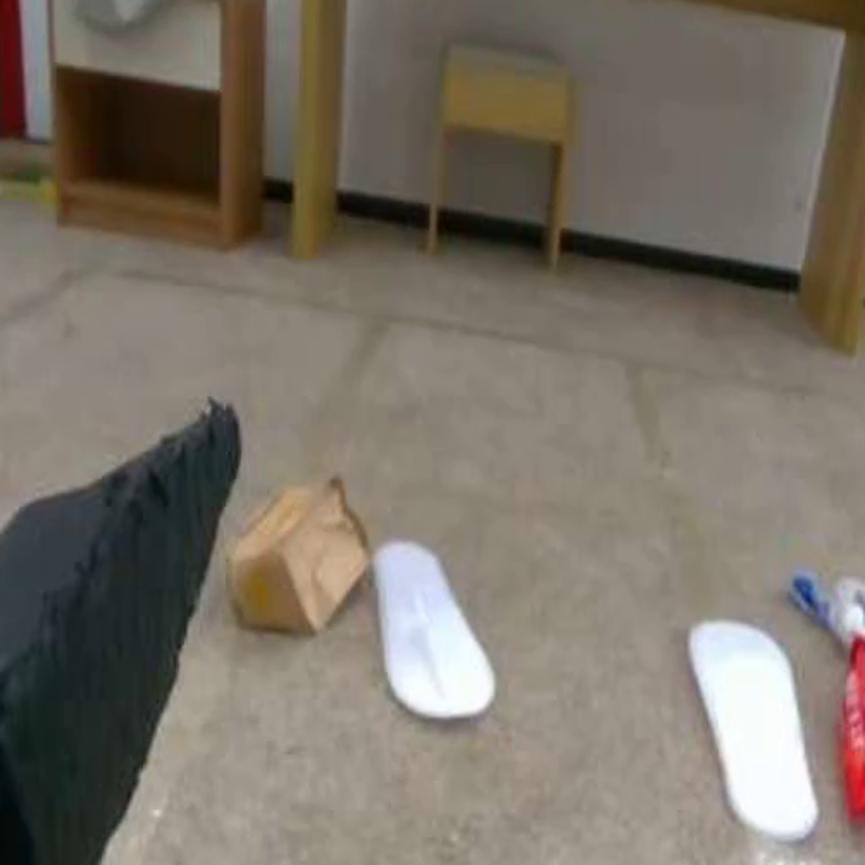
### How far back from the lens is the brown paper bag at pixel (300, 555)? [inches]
About 35.2 in.

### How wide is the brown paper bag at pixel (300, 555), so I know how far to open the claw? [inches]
Just about 6.5 in.

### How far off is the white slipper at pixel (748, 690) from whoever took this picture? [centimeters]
Somewhere near 89.5 cm.

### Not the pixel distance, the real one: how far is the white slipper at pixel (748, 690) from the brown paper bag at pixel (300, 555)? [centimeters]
Straight line: 49.0 cm.

